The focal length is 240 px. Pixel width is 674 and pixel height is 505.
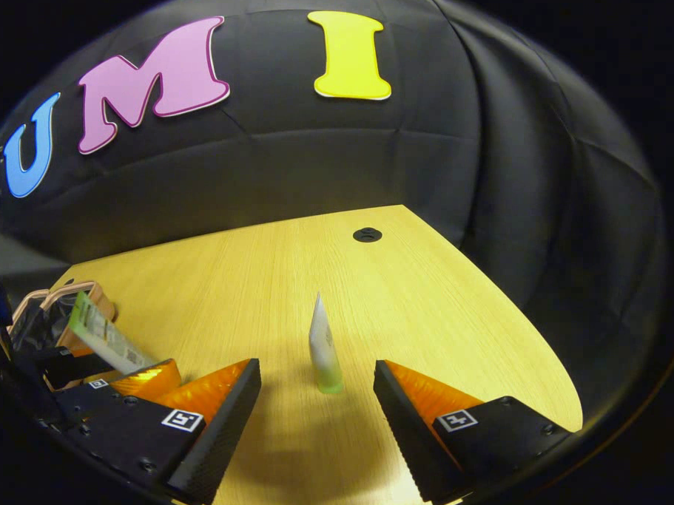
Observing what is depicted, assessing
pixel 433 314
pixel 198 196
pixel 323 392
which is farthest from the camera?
pixel 198 196

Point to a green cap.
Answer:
(324, 345)

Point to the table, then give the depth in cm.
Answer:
[429, 287], 31.0 cm

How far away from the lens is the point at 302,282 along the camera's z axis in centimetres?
33.8

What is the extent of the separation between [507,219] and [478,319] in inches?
17.38

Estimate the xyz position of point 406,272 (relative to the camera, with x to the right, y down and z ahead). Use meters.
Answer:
(0.105, 0.033, 0.346)

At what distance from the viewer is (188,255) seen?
17.00 inches

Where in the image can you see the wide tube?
(107, 342)

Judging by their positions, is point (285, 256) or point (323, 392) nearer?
point (323, 392)

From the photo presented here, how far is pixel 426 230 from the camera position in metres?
0.458

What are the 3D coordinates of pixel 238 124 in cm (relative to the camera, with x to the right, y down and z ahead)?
(-17.5, -27.7, 35.9)

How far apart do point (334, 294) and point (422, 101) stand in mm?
513

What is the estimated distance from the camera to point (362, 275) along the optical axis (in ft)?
1.137

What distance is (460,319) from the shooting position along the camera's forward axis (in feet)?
0.838

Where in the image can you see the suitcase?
(58, 306)

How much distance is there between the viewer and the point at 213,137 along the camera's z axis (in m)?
0.359

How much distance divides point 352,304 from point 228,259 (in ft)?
0.830

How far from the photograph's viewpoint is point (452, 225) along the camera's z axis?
0.653 metres

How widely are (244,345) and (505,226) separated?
675 millimetres

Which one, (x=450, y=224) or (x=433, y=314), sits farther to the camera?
(x=450, y=224)

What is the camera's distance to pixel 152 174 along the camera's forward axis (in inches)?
14.05
